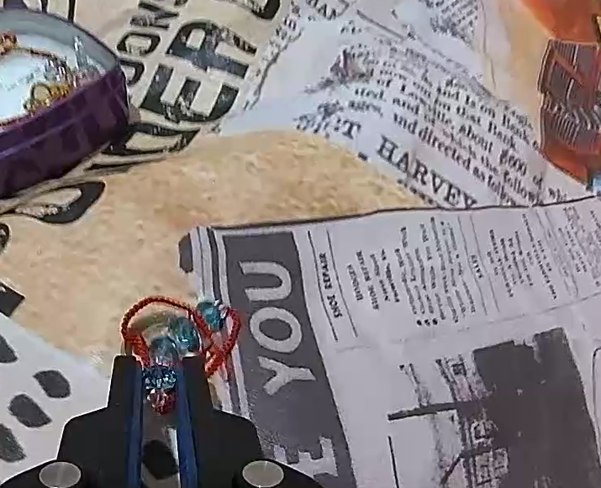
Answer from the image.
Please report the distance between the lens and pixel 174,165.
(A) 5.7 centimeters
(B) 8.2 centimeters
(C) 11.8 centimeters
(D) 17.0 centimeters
(D) 17.0 centimeters
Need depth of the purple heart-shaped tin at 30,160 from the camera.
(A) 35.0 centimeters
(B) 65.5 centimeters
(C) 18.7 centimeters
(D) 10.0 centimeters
(C) 18.7 centimeters
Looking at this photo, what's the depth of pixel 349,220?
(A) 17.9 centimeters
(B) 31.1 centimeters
(A) 17.9 centimeters
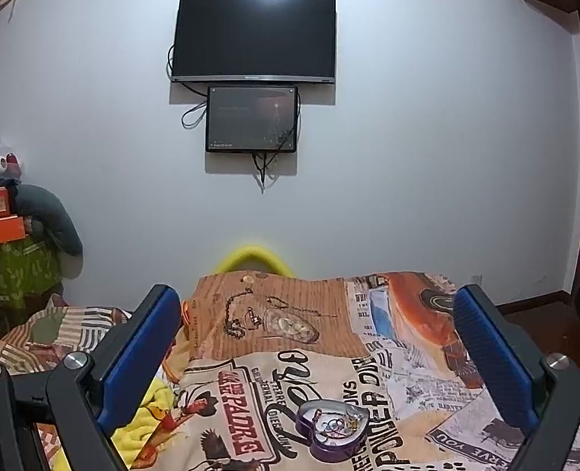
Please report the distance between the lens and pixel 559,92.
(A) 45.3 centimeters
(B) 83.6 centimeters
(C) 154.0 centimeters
(C) 154.0 centimeters
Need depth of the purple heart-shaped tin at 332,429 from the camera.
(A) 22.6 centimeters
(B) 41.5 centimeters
(B) 41.5 centimeters
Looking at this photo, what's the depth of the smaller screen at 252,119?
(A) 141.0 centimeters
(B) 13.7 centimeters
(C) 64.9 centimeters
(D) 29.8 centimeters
(A) 141.0 centimeters
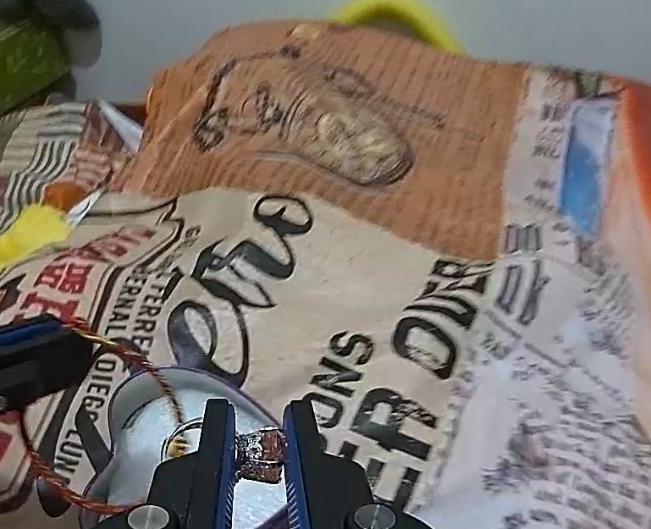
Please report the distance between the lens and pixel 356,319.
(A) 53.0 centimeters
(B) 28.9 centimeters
(B) 28.9 centimeters
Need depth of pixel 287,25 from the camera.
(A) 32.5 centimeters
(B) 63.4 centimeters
(B) 63.4 centimeters
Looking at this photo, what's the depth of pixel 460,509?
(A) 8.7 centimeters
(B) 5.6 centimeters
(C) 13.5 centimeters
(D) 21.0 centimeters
(D) 21.0 centimeters
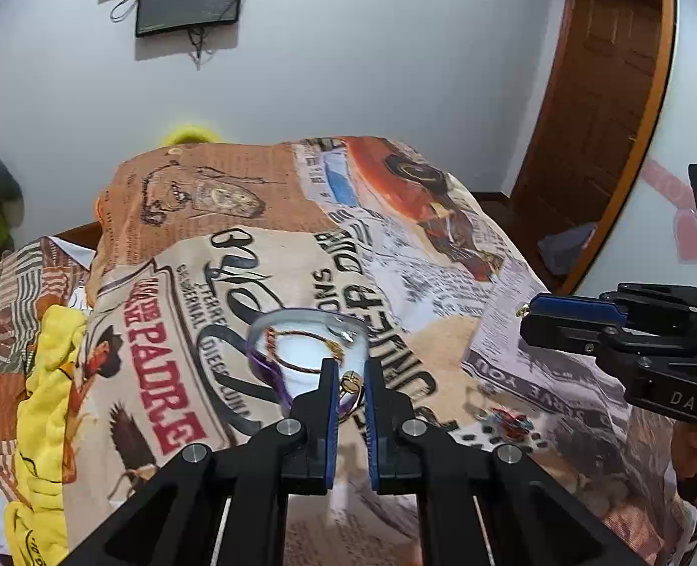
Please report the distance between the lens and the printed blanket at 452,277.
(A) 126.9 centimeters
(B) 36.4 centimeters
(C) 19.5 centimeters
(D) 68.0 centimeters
(B) 36.4 centimeters
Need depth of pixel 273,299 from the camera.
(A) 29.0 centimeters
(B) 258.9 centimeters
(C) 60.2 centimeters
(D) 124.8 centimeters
(A) 29.0 centimeters
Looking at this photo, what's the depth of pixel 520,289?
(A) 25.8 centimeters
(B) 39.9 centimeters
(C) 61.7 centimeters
(B) 39.9 centimeters
